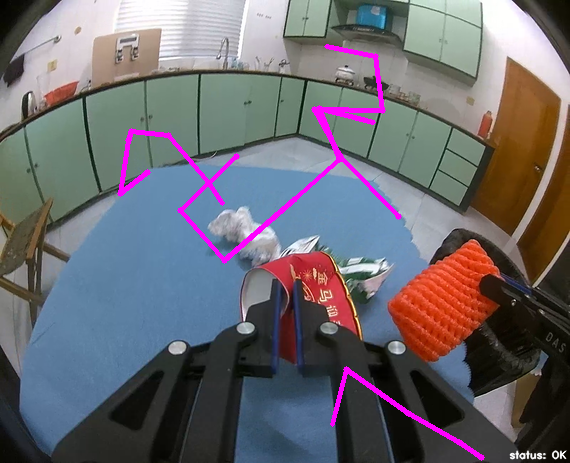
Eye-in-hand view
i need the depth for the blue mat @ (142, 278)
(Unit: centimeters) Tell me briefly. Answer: It's about 22.0 centimeters away.
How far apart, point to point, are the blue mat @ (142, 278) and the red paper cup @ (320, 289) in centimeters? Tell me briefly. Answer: Somewhere around 20.9 centimeters.
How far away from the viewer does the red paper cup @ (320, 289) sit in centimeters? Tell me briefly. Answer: Its depth is about 15.3 centimeters.
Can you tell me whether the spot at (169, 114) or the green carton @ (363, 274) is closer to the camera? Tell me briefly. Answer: The closer one is the green carton @ (363, 274).
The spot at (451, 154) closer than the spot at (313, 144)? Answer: yes
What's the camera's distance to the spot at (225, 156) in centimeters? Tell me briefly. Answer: About 181.8 centimeters from the camera.
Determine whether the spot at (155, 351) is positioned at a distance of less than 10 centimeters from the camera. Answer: no
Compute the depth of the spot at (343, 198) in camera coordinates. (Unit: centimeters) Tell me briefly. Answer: 41.5 centimeters, roughly.
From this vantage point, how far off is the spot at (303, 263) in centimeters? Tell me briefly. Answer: Depth: 15.1 centimeters.
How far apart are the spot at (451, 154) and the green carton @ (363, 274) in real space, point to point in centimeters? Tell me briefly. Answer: Just about 209.6 centimeters.
